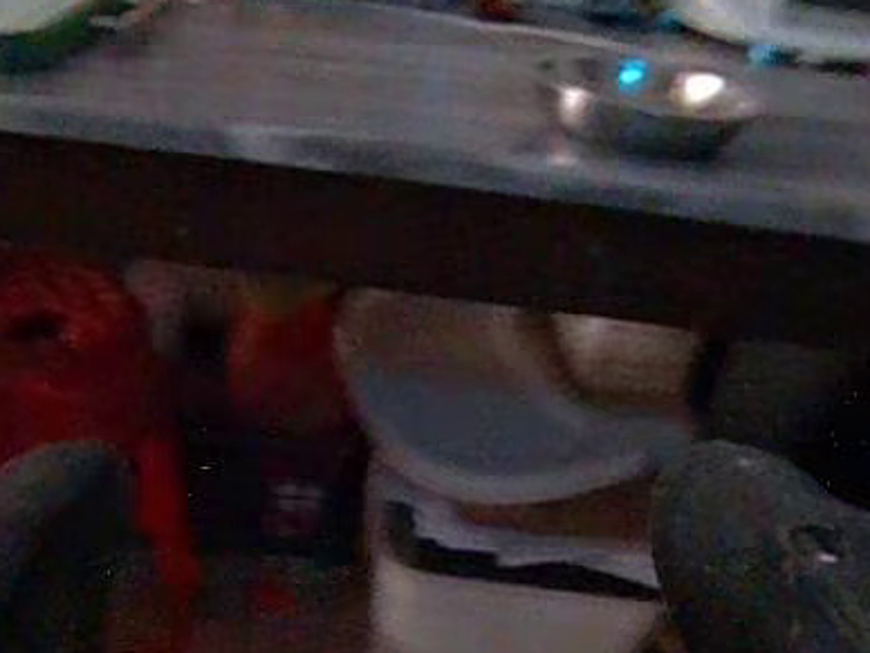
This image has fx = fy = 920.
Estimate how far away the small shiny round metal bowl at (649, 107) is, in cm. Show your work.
True span ~ 11.3 cm
Edge pixels: (540, 94), (751, 120)
Apparent span = sqrt((751 - 540)**2 + (120 - 94)**2) = 213 px
Distance = focal length * true span / apparent span = 920 * 11.3 / 213 = 48.8 cm
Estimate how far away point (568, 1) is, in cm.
89.2
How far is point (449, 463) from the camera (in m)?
0.890
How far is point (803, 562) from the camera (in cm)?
7.2
